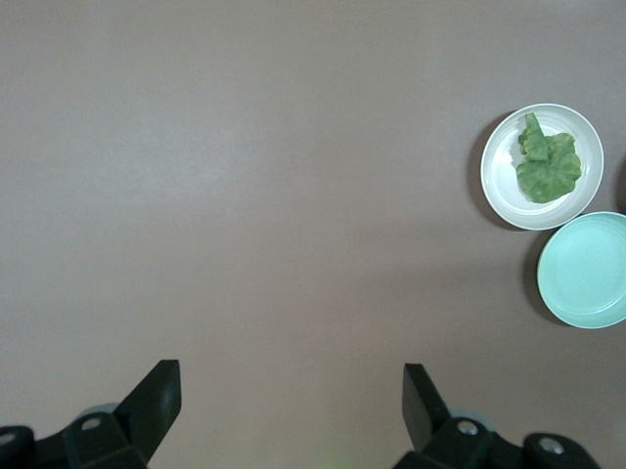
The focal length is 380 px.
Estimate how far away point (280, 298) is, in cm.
64.1
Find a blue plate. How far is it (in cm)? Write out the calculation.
Position in the image: (581, 269)
Endpoints: (581, 216), (581, 326)
Apparent span = 326 − 216 = 110 px
Physical span ≈ 18.8 cm
Depth = focal length × physical span / apparent span = 380 × 18.8 / 110 = 64.9 cm
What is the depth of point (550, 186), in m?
0.60
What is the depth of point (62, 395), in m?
0.66
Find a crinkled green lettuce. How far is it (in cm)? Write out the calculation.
Position in the image: (549, 171)
Endpoints: (524, 157), (580, 162)
Apparent span = √((580 − 524)² + (162 − 157)²) = 56 px
Physical span ≈ 8.6 cm
Depth = focal length × physical span / apparent span = 380 × 8.6 / 56 = 58.4 cm
